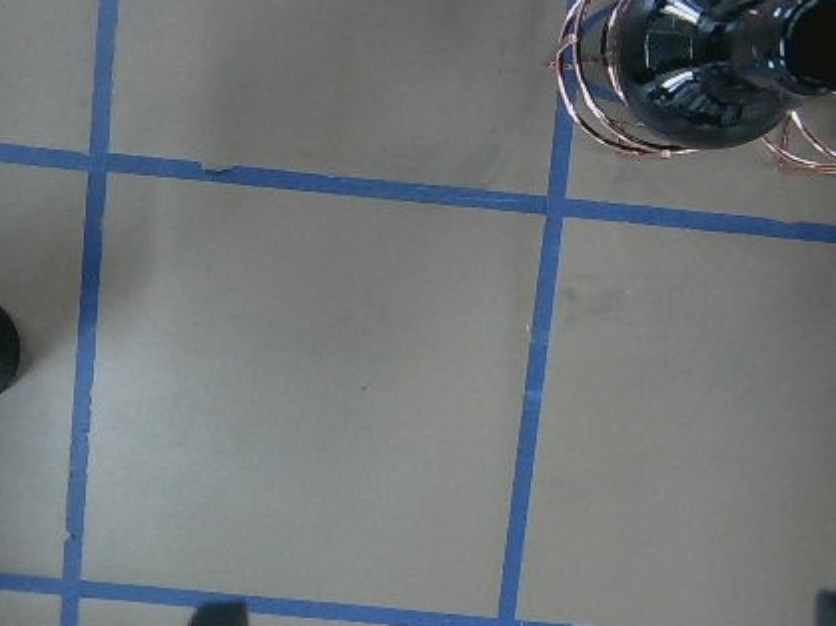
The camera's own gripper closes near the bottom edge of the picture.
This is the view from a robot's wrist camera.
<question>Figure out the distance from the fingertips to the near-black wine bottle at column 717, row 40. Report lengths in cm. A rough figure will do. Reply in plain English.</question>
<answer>20 centimetres from the fingertips.</answer>
